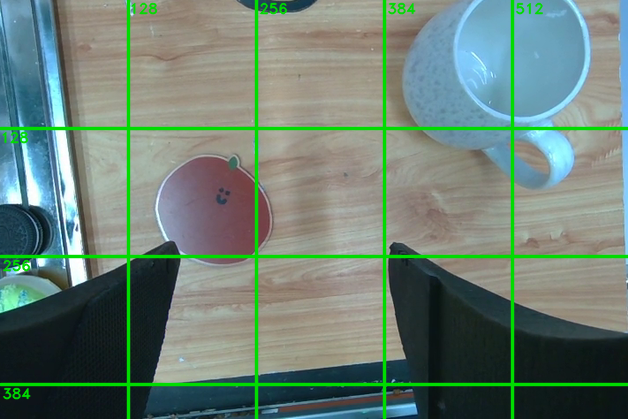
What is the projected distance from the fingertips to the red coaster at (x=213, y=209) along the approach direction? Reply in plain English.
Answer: 0.102 m or so.
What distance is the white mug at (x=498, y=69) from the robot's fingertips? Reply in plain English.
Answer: approx 0.230 m
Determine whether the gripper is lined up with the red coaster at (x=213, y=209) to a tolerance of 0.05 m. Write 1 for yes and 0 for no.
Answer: 0
